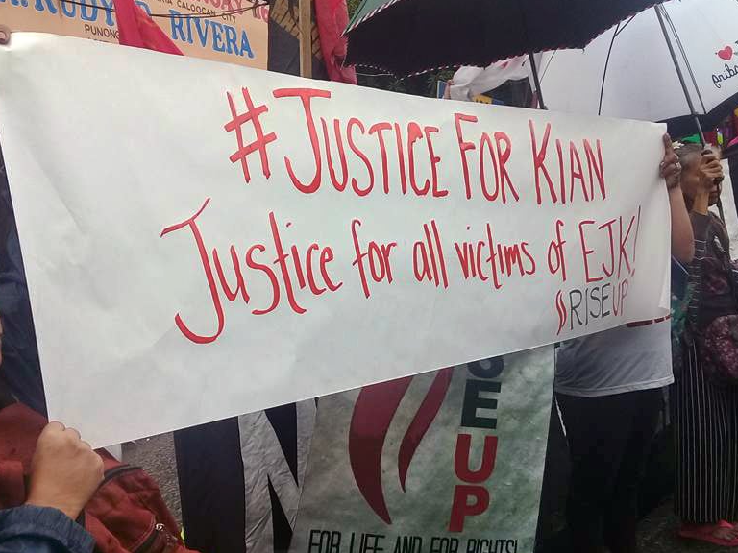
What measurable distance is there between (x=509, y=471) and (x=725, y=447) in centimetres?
174

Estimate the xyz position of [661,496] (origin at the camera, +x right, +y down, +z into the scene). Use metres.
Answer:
(1.44, 1.09, 3.62)

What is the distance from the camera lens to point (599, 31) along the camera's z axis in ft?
9.17

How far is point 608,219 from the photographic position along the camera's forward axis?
2043mm

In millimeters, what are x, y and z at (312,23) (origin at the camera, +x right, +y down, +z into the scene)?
(-176, -789, 2315)

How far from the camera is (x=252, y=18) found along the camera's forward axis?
23.4 feet

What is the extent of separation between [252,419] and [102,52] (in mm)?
976

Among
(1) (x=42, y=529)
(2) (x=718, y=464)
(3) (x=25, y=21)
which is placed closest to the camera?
(1) (x=42, y=529)

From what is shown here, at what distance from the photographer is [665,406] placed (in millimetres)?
3498

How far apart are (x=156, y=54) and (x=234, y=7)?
635 centimetres

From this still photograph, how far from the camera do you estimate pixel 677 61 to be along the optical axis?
3223 mm

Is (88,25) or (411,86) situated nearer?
(88,25)

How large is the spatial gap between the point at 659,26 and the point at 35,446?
3188 mm

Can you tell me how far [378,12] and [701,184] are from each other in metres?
1.37

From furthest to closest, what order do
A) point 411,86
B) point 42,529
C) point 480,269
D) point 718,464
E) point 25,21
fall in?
1. point 411,86
2. point 25,21
3. point 718,464
4. point 480,269
5. point 42,529

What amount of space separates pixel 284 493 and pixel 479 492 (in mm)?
493

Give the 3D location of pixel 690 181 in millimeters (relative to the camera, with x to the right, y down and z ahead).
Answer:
(1210, -356, 2804)

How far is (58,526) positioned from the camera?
96 cm

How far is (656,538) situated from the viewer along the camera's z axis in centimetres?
329

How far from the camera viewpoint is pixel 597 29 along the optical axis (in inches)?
110

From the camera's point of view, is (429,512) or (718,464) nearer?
(429,512)

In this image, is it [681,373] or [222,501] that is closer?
[222,501]

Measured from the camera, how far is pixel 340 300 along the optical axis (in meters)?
1.43
